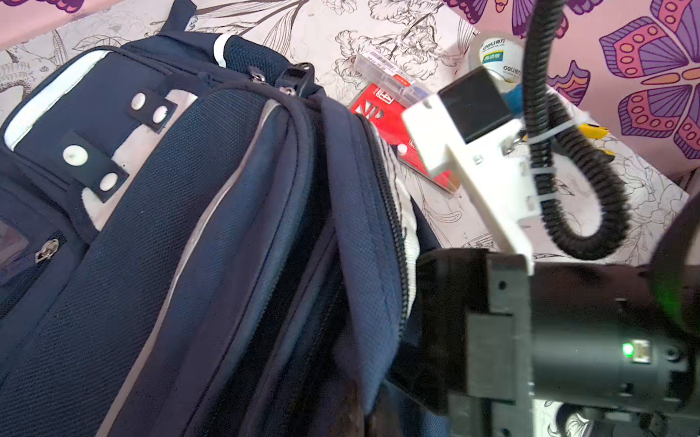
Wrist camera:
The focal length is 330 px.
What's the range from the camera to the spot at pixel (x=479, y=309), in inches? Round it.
Estimated at 5 in.
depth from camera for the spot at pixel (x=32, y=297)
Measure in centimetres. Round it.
Close to 24 cm.
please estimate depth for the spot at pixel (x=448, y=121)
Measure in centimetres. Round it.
Depth: 15 cm.
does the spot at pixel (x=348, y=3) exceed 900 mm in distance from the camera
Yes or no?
no
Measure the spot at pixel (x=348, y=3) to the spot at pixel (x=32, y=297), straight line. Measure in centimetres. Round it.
Straight line: 49 cm.
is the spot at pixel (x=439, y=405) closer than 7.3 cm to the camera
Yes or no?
no
